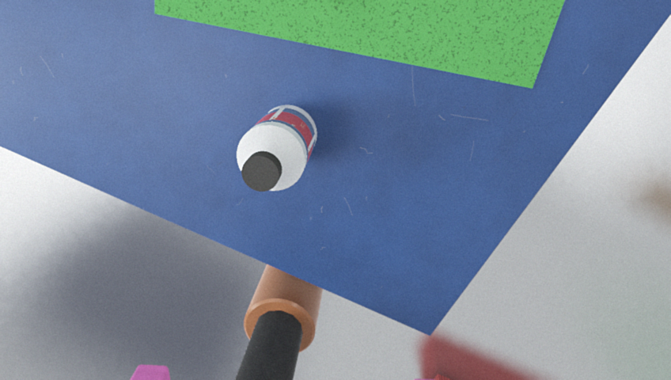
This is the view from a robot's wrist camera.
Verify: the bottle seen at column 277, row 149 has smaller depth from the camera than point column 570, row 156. Yes
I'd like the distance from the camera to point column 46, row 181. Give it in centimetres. 133.8 centimetres
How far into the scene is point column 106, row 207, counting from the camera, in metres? 1.357 metres
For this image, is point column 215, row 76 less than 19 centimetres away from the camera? No
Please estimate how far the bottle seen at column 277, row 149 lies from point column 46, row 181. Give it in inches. 52.5 inches
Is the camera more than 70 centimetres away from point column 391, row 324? Yes
